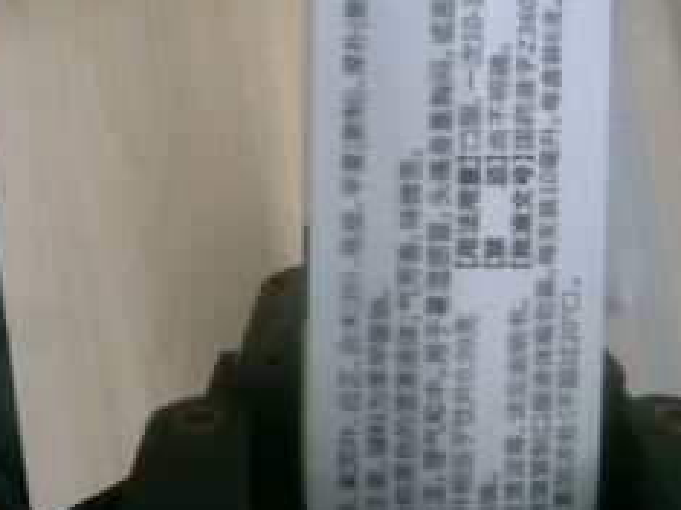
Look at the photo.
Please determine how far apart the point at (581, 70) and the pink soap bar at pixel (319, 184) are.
I can't find the pink soap bar in this picture.
